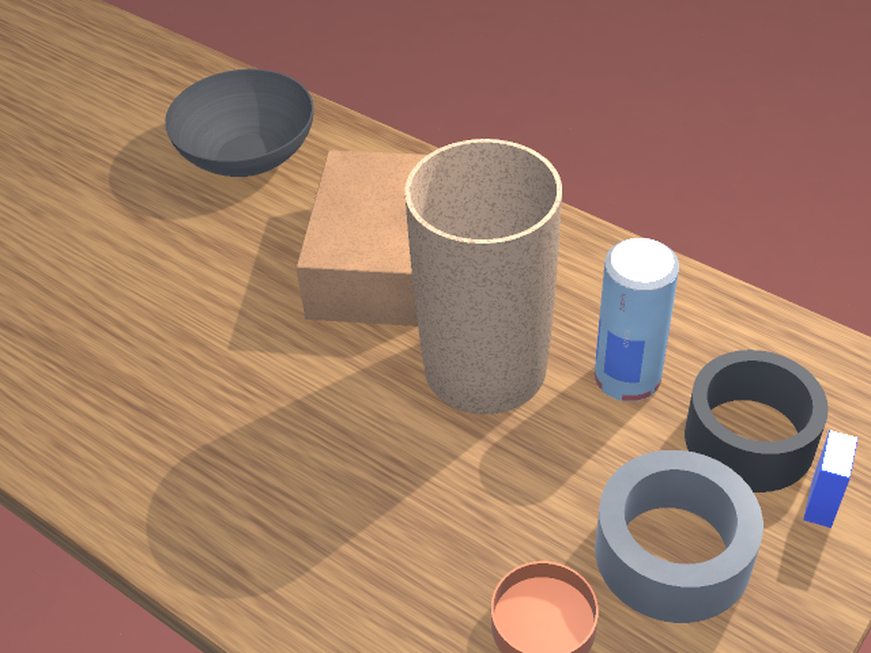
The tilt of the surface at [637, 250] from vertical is 90°.
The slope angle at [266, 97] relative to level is 53°.
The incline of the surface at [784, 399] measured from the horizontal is 90°.
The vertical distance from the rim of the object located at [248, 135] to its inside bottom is 1.9 in.
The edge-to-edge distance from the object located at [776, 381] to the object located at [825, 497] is 0.3 in.
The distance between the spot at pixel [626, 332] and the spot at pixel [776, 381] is 5.1 in.
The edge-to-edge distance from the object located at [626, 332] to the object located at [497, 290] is 1.3 in.
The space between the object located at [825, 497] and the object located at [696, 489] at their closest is 1.8 in.
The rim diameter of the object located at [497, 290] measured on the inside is 4.0 in.
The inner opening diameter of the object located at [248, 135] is 5.3 in.
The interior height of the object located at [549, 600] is 0.7 in.
